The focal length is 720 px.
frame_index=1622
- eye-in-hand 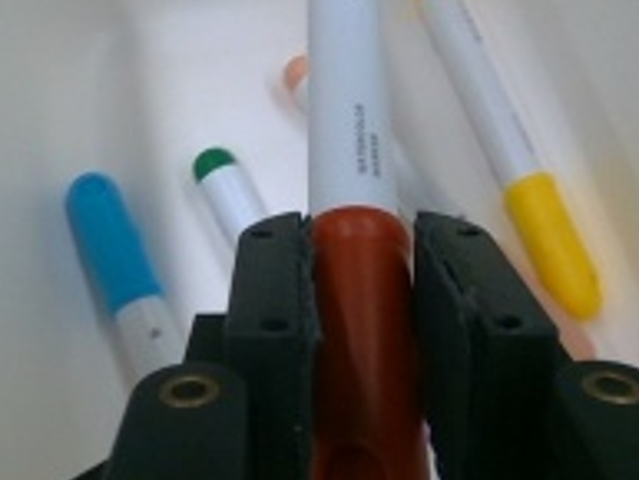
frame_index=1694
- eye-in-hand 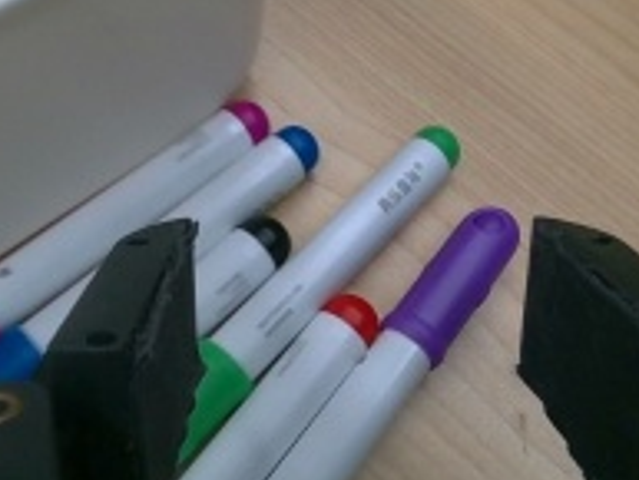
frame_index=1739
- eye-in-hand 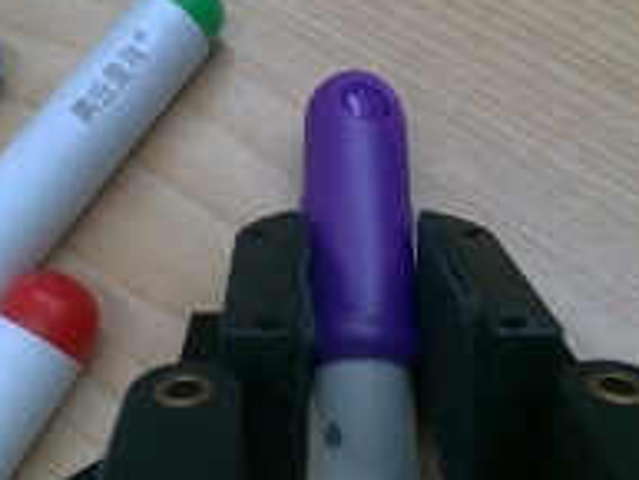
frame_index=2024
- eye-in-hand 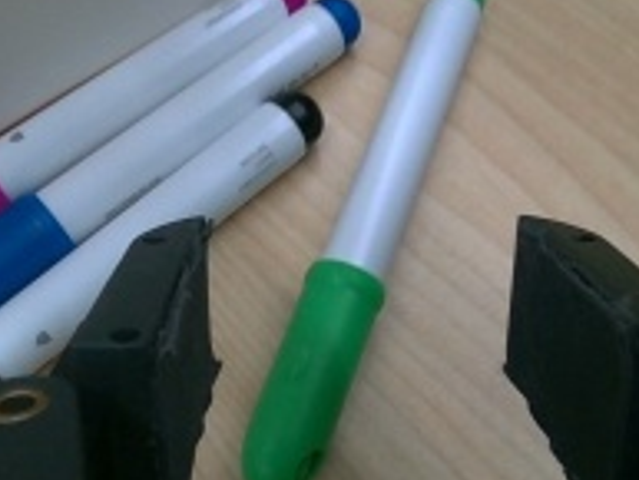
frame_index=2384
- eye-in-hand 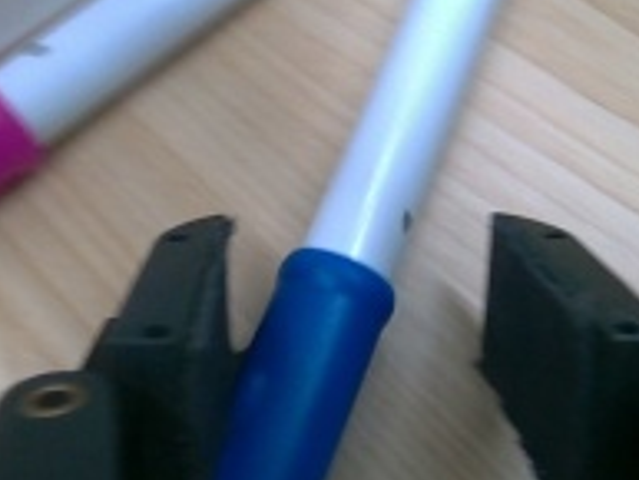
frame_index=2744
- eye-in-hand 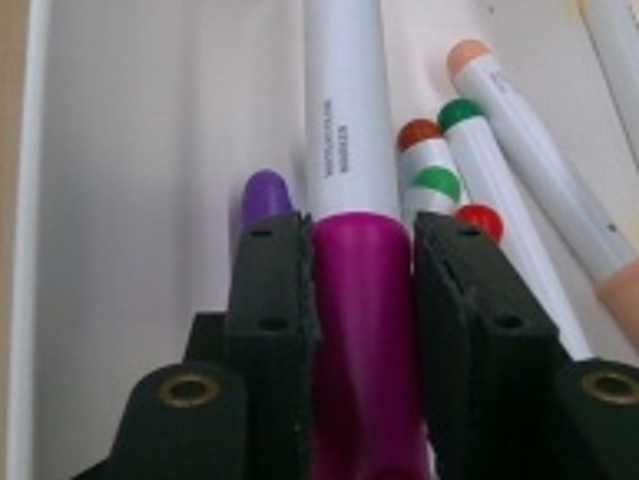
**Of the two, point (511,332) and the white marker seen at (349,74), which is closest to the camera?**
point (511,332)

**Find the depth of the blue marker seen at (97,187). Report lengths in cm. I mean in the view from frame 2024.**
about 15.2 cm

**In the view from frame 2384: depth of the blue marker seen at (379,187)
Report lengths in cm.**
about 11.0 cm

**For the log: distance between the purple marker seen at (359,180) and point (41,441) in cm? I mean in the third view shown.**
about 6.0 cm

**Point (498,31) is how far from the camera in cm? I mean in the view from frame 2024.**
about 19.2 cm

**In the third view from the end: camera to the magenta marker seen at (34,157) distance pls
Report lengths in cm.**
about 15.3 cm

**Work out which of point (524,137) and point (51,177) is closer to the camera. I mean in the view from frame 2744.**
point (51,177)

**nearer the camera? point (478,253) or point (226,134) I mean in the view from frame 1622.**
point (478,253)

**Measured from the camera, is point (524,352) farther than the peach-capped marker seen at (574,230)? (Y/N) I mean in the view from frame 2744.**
N

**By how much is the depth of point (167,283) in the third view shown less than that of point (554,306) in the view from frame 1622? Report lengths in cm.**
10.4 cm

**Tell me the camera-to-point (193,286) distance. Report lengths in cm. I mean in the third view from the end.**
about 8.8 cm

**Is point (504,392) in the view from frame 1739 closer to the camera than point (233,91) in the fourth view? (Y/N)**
Y

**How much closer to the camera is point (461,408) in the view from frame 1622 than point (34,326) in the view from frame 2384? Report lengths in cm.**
3.2 cm

